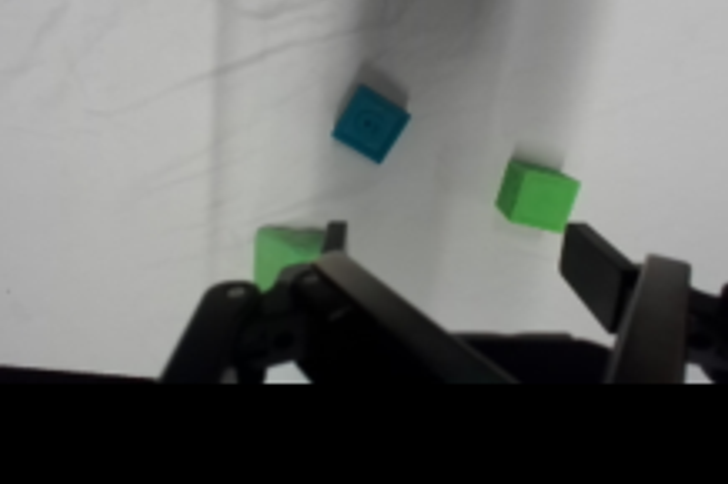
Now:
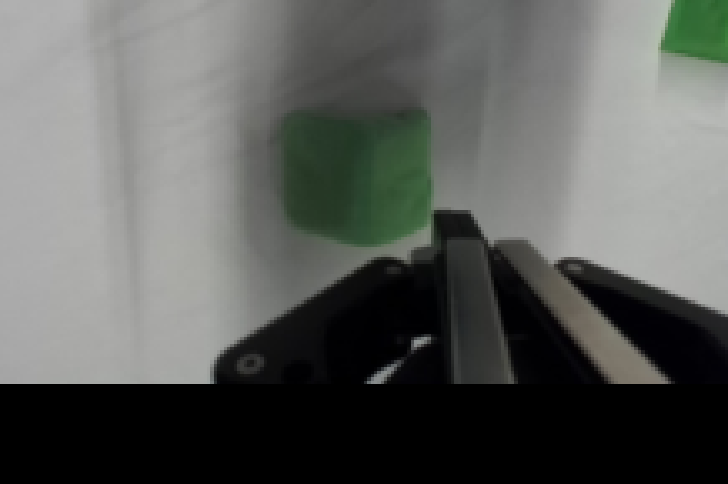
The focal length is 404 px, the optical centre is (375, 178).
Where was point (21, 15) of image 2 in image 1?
[119, 167]
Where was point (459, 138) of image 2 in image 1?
[363, 247]
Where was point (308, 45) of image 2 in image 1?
[274, 190]
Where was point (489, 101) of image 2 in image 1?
[382, 227]
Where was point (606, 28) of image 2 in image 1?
[458, 190]
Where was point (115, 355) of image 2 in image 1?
[151, 352]
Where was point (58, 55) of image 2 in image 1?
[136, 188]
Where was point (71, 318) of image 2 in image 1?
[129, 329]
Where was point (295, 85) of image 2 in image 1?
[265, 211]
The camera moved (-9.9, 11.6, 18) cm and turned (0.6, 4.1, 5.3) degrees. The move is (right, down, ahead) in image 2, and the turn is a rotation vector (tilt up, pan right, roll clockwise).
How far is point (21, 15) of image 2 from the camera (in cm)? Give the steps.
Same point in image 1: (119, 167)
Lens distortion: small
Corrected for the turn = (119, 167) rotated by (-0.6, -4.1, -5.3) degrees = (77, 197)
Disparity in y = 197 - 15 = 182 px
Pixels from centre = 197 - 178 = 19 px
Depth = (focal length * move down - pixels from centre * move ahead) / disparity = (404 * 11.6 - 19 * 18) / 182 = (4686.4 - 342) / 182 = 4344.4 / 182 = 23.9 cm
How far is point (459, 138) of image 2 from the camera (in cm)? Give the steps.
Same point in image 1: (363, 247)
Lens distortion: small
Corrected for the turn = (363, 247) rotated by (-0.6, -4.1, -5.3) degrees = (341, 254)
Disparity in x = 341 - 459 = -118 px
Pixels from centre = 341 - 375 = -34 px
Depth = (focal length * move right - pixels from centre * move ahead) / disparity = (404 * (-9.9) - (-34) * 18) / (-118) = (-3999.6 - (-612)) / (-118) = -3387.6 / (-118) = 28.7 cm
